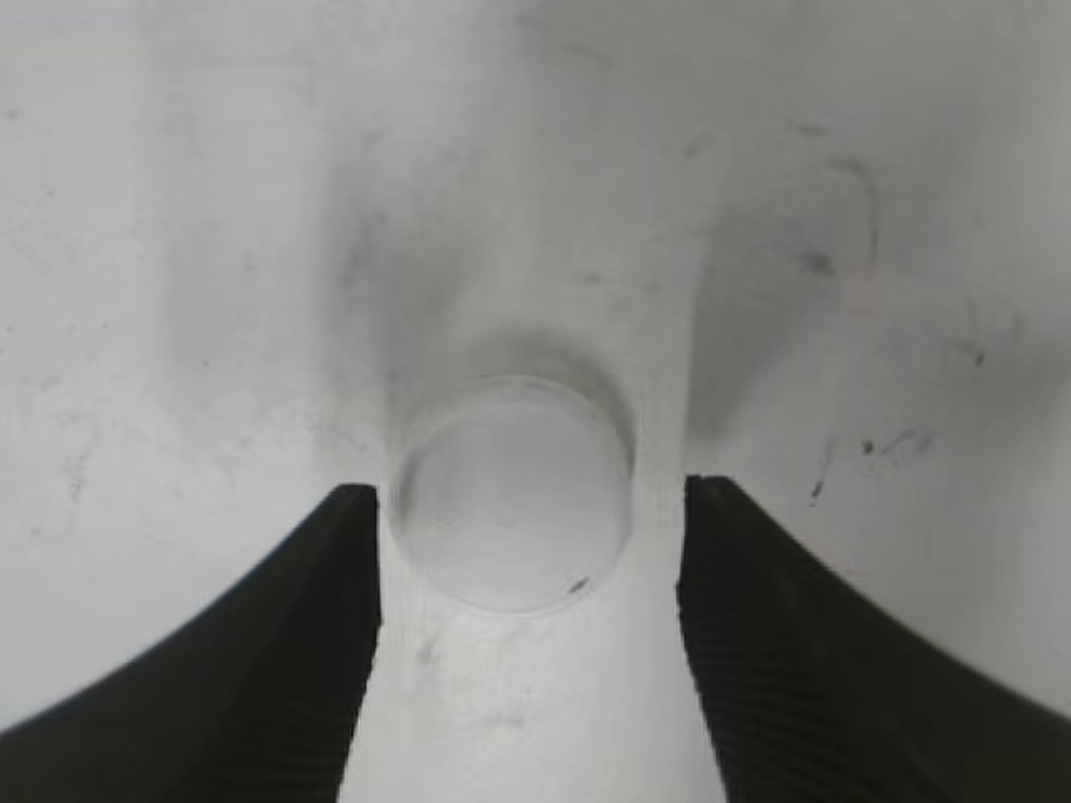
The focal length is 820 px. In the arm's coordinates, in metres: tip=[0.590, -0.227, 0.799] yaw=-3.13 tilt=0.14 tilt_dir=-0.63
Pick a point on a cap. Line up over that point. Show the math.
Cap: at (511, 492)
Where the gripper would land: (536, 515)
Offset right in the picture ≈ -0.004 m
Offset up in the picture ≈ 0.004 m
Picture right, in the arm's axes = (cos(yaw), sin(yaw)) = (cos(-3.13), sin(-3.13)) = (-1.000, -0.012)
Picture up, in the arm's axes = (-sin(yaw), cos(yaw)) = (0.012, -1.000)
Move = offset right * picture right + offset up * picture up = -0.004 * (-1.000, -0.012) + 0.004 * (0.012, -1.000) = (0.004, -0.004) m
New position = tip + move = (0.590, -0.227) + (0.004, -0.004) = (0.594, -0.231) m
Length of the move = sqrt(0.004^2 + (-0.004)^2) = 0.006 m
Lined up to begin with (within 0.02 m)? 0.006 < 0.02, so yes
